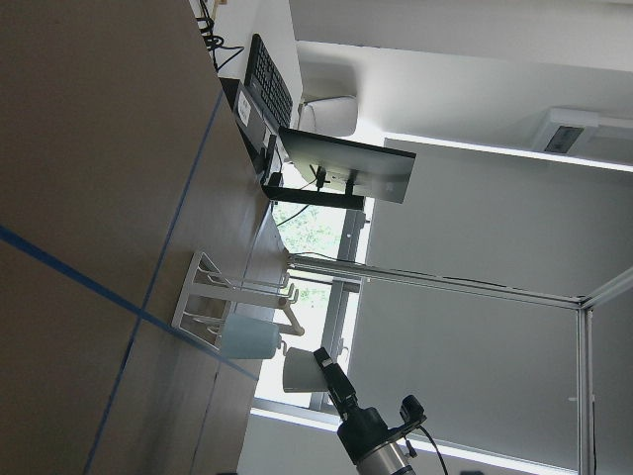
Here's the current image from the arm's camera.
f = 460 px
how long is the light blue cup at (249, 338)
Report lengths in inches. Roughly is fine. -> 4 in
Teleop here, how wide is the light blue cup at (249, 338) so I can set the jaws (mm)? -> 64 mm
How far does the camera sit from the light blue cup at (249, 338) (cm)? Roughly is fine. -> 73 cm
